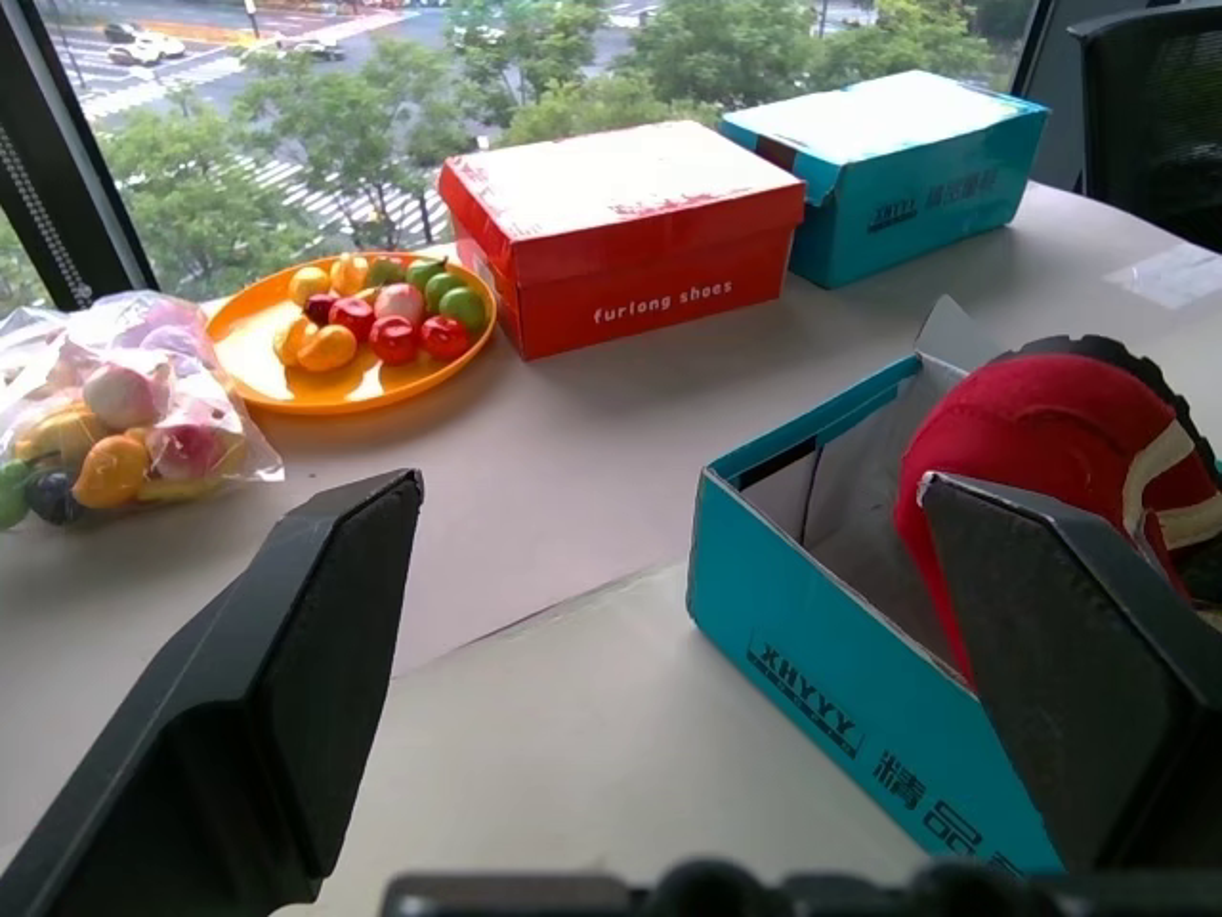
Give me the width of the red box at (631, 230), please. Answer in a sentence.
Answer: The physical width of the red box at (631, 230) comes out to 22.2 cm.
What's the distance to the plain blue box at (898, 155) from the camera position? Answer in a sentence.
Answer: The plain blue box at (898, 155) lies at roughly 52.5 cm from the camera.
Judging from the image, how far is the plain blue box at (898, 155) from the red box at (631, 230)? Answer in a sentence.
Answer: The Euclidean distance from the plain blue box at (898, 155) to the red box at (631, 230) measures 21.0 cm.
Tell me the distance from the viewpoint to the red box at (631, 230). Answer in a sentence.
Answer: The depth at the red box at (631, 230) is 46.4 cm.
